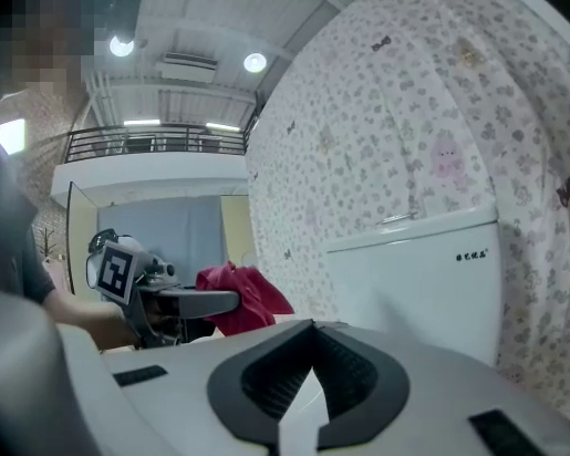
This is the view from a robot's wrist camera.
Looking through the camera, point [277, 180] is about 3.5 ft away.
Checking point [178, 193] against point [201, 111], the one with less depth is point [178, 193].
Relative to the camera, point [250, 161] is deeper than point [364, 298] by 3.8 ft.
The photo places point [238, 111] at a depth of 14.9 ft.
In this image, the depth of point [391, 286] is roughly 0.9 ft.
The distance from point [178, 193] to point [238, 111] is 10.4 ft.
